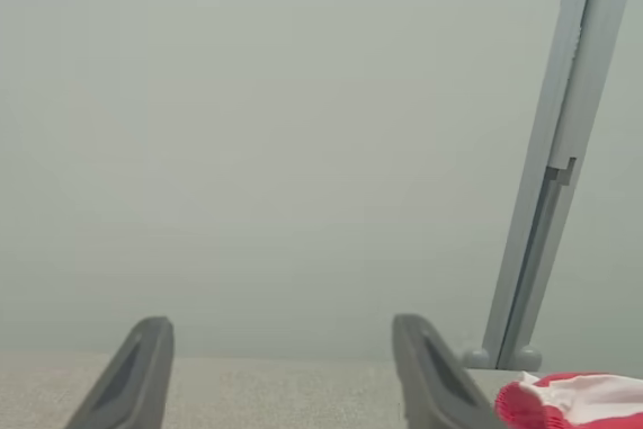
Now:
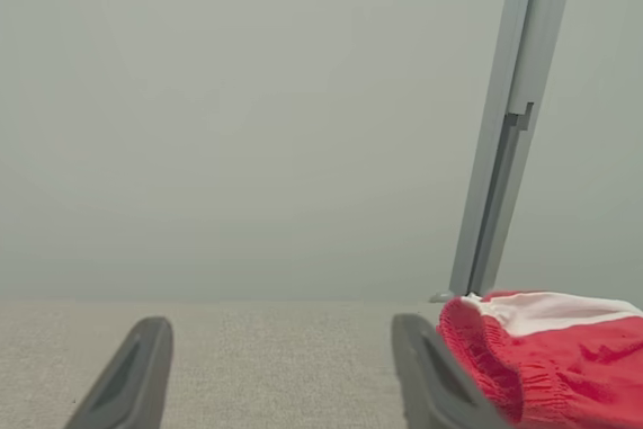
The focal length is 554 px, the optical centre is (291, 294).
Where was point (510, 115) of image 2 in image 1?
[551, 169]
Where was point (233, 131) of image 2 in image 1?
[267, 178]
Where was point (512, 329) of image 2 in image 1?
[573, 417]
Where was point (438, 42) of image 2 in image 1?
[480, 95]
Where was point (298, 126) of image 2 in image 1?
[334, 176]
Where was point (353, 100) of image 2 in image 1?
[390, 151]
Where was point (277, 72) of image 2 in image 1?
[314, 121]
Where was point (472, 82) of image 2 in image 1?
[513, 136]
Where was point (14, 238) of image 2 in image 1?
[39, 278]
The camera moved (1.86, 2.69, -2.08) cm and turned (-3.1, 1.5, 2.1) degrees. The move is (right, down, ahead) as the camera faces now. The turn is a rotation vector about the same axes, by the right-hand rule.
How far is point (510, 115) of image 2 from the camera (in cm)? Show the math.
Match in image 1: (551, 169)
Lens distortion: small
Corrected for the turn = (551, 169) rotated by (3.1, -1.5, -2.1) degrees = (532, 129)
Shift in x = 532 - 510 = 22 px
Pixels from centre = 532 - 291 = 241 px
Depth = (focal length × move right - pixels from centre × move ahead) / shift = (554 × 1.86 - 241 × (-2.08)) / 22 = (1030.44 - (-501.28)) / 22 = 1531.72 / 22 = 69.6 cm
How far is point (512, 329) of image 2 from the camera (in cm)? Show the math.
Match in image 1: (573, 417)
Lens distortion: small
Corrected for the turn = (573, 417) rotated by (3.1, -1.5, -2.1) degrees = (556, 375)
Shift in y = 375 - 329 = 46 px
Pixels from centre = 375 - 294 = 81 px
Depth = (focal length × move down - pixels from centre × move ahead) / shift = (554 × 2.69 - 81 × (-2.08)) / 46 = (1490.26 - (-168.48)) / 46 = 1658.74 / 46 = 36.1 cm
